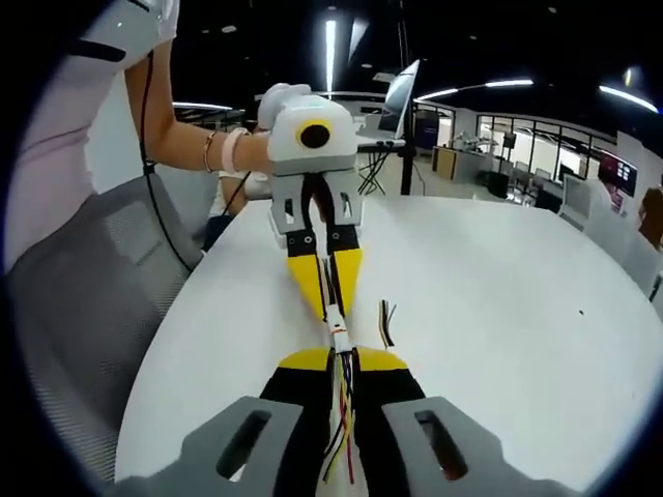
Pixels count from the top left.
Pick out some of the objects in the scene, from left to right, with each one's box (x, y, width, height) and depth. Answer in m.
1. bracelet: [222, 127, 28, 47], 0.230 m
2. computer monitor: [378, 60, 42, 79], 0.507 m
3. gray mesh chair: [498, 160, 17, 19], 3.810 m
4. computer monitor: [502, 133, 14, 16], 2.994 m

